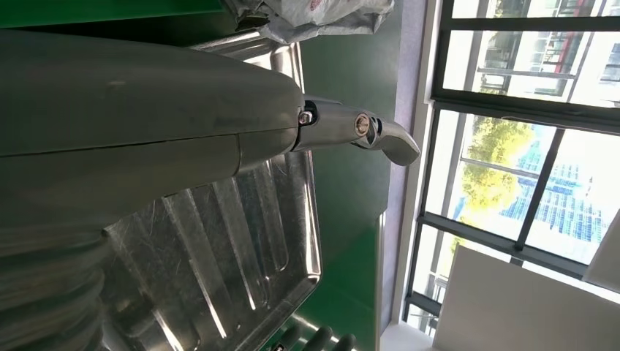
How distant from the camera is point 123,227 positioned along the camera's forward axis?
22.5 cm
